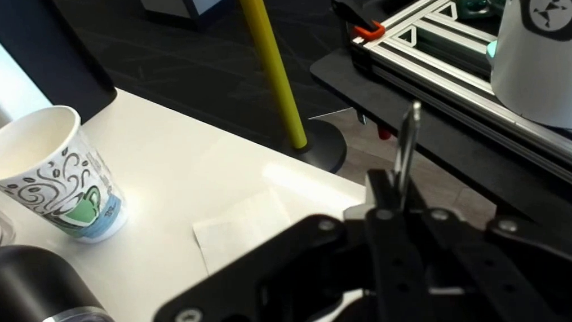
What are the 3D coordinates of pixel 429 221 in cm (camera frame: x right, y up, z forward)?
(4.3, -1.8, 12.1)

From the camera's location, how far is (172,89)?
230.9 cm

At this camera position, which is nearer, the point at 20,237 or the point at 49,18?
the point at 20,237

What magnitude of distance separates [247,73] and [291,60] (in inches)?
10.02

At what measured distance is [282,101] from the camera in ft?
4.859

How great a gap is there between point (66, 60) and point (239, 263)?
0.535 meters

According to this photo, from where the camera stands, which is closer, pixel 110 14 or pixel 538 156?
pixel 538 156

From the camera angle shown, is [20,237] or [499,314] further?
[20,237]

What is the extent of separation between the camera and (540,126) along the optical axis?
38.3cm

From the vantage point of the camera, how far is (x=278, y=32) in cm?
252.1

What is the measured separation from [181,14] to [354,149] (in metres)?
1.723

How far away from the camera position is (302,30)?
2.471 meters

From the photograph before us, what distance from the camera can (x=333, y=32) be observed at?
235.7 cm

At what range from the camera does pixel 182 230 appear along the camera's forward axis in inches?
15.90

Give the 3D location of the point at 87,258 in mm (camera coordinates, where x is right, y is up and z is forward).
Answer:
(-189, -93, 411)

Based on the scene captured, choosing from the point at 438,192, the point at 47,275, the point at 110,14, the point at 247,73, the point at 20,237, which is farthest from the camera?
the point at 110,14

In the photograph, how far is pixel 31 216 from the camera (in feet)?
1.555

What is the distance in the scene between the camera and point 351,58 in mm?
598

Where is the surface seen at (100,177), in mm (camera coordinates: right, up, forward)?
(-168, -15, 389)

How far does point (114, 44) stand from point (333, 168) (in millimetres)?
2067

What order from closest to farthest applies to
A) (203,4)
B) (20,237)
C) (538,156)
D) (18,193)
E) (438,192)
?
1. (18,193)
2. (538,156)
3. (20,237)
4. (438,192)
5. (203,4)

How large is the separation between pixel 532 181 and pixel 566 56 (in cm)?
12.2

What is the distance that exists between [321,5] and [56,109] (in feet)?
8.114
